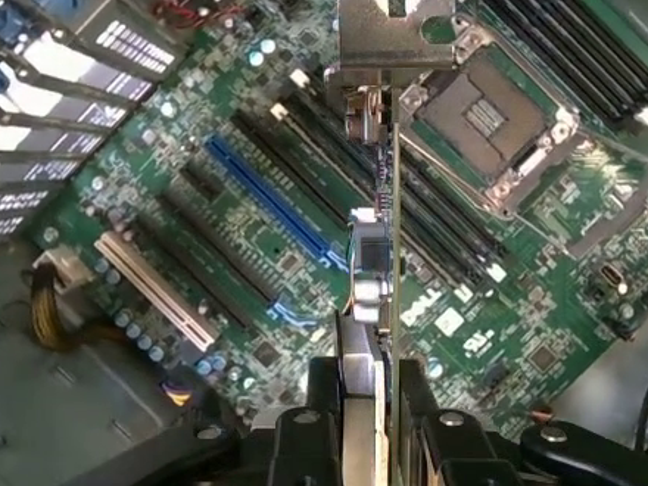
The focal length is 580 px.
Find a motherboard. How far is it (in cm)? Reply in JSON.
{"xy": [573, 180], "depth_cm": 31.9}
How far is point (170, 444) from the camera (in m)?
0.097
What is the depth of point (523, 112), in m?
0.316
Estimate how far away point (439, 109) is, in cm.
31.8
